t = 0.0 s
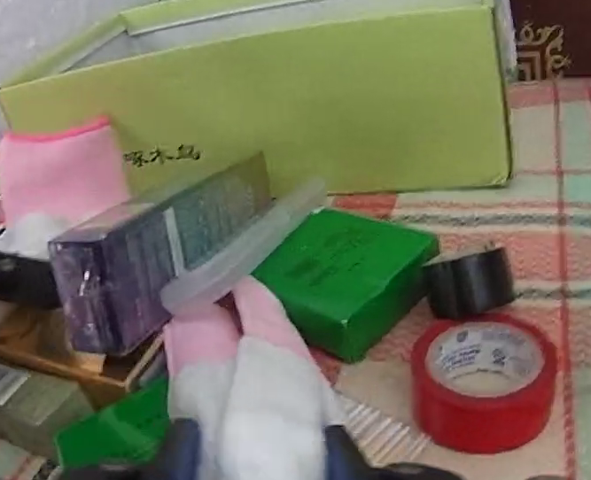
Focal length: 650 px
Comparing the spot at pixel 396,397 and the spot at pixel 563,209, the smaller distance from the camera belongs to the spot at pixel 396,397.
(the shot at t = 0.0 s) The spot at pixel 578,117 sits 13.9 inches from the camera.
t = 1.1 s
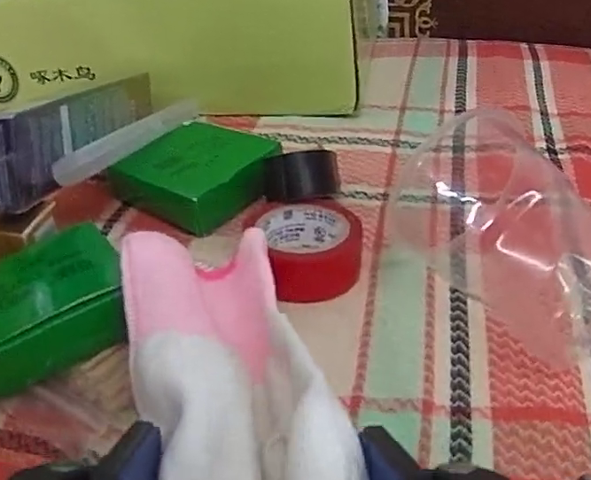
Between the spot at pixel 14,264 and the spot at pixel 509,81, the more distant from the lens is the spot at pixel 509,81.
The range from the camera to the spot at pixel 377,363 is 8.6 inches.
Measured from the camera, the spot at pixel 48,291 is 8.4 inches away.
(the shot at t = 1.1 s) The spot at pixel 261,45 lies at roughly 13.9 inches from the camera.
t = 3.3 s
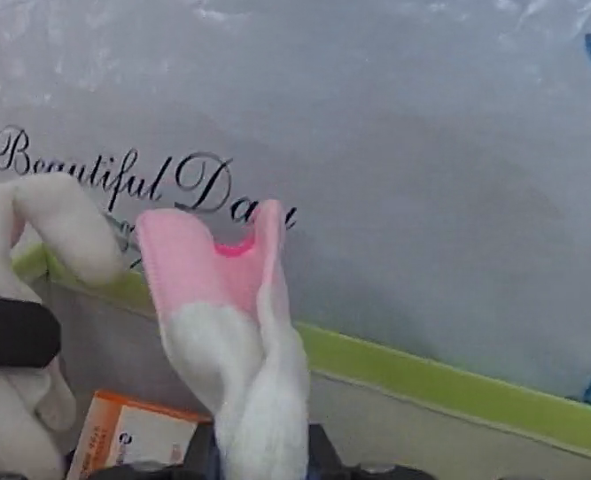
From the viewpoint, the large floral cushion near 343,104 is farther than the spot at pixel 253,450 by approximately 4.3 inches.
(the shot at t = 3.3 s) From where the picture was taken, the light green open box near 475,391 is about 8.9 inches away.
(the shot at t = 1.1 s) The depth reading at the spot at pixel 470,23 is 19.0 inches.
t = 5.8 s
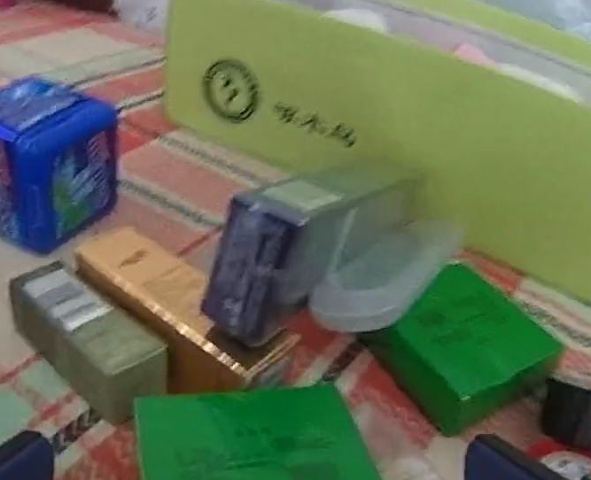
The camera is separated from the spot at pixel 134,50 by 19.3 inches.
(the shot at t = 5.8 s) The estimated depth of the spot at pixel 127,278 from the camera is 8.2 inches.
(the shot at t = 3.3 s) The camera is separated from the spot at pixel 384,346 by 9.4 inches.
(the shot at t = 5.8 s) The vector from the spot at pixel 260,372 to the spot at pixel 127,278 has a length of 2.2 inches.
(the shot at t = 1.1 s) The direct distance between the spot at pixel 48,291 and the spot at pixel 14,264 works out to 1.2 inches.
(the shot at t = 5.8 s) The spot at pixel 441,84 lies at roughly 11.3 inches from the camera.
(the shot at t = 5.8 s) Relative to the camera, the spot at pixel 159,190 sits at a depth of 12.5 inches.
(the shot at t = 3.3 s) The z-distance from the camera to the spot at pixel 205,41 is 9.6 inches.
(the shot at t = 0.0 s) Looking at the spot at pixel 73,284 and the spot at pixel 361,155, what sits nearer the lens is the spot at pixel 73,284.
